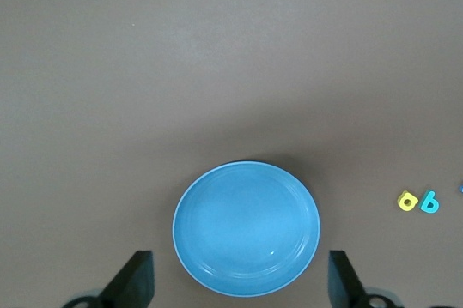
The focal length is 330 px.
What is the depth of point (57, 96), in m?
0.420
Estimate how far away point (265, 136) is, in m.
0.448
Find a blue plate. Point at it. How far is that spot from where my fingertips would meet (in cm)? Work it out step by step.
Where the fingertips would meet: pixel (241, 260), depth ≈ 16.4 cm
Blue plate: pixel (246, 225), depth ≈ 46.5 cm
Ahead = object depth − fingertip depth = 46.5 − 16.4 = 30.1 cm
Right of the fingertips ≈ -1.1 cm
Down from the fingertips ≈ 6.4 cm
Total distance = √(ahead² + right² + down²) = √(30.1² + (-1.1)² + 6.4²) = 30.8 cm
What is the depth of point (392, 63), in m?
0.441
